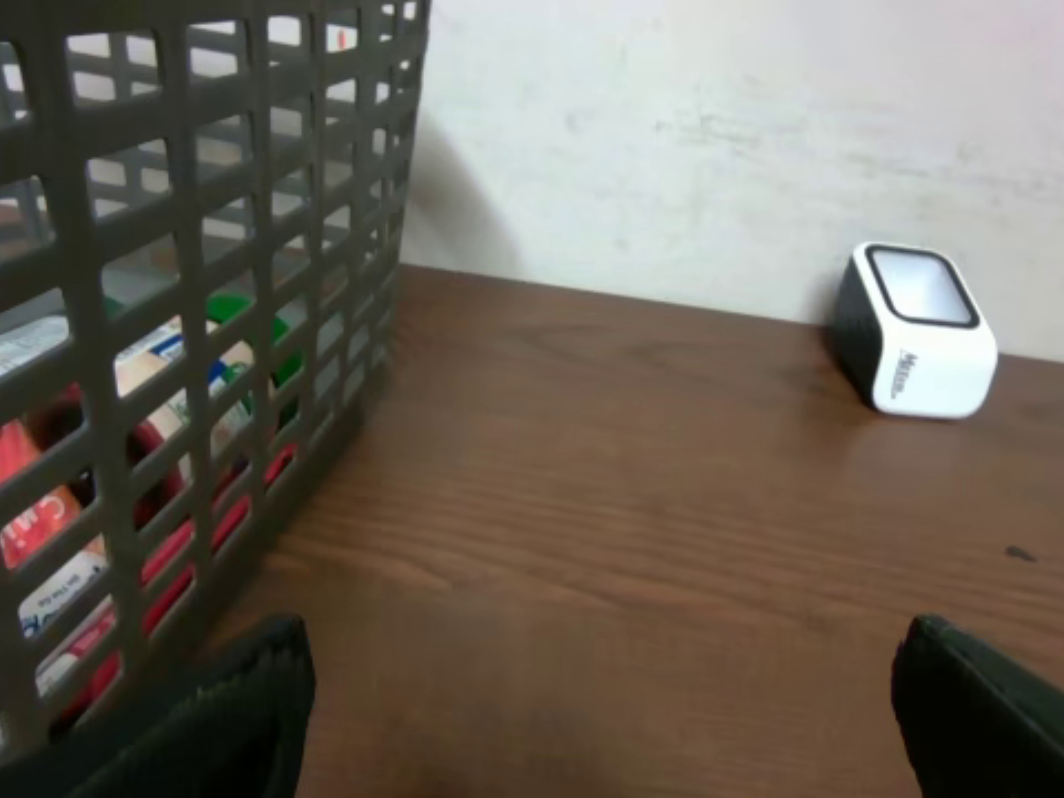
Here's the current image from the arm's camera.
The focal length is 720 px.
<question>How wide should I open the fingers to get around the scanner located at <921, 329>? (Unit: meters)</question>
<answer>roughly 0.131 m</answer>
